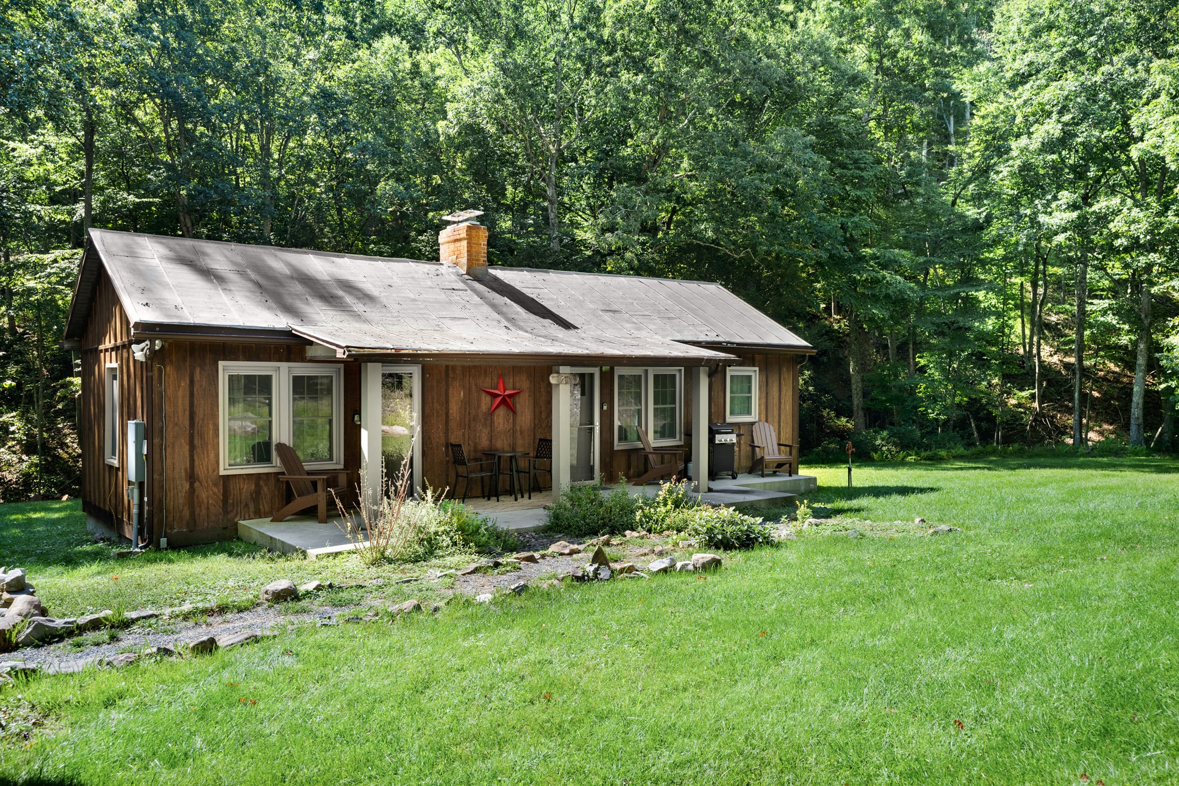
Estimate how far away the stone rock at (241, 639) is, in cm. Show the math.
Edge pixels: (217, 644), (260, 633)
Real size ≈ 28.8 cm
Apparent size = √((260 − 217)² + (644 − 633)²) = 44 px
Focal length ≈ 780 px
Depth = focal length × real size ÷ apparent size = 780 × 28.8 ÷ 44 = 510.5 cm
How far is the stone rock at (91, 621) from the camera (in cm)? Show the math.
Edge pixels: (75, 624), (112, 615)
Real size ≈ 26.5 cm
Apparent size = √((112 − 75)² + (624 − 615)²) = 38 px
Depth = focal length × real size ÷ apparent size = 780 × 26.5 ÷ 38 = 543.9 cm
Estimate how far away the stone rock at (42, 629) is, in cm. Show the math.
Edge pixels: (15, 640), (76, 619)
Real size ≈ 42.8 cm
Apparent size = √((76 − 15)² + (640 − 619)²) = 65 px
Depth = focal length × real size ÷ apparent size = 780 × 42.8 ÷ 65 = 513.6 cm
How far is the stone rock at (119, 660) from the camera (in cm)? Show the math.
Edge pixels: (105, 662), (137, 655)
Real size ≈ 19.5 cm
Apparent size = √((137 − 105)² + (662 − 655)²) = 33 px
Depth = focal length × real size ÷ apparent size = 780 × 19.5 ÷ 33 = 460.9 cm
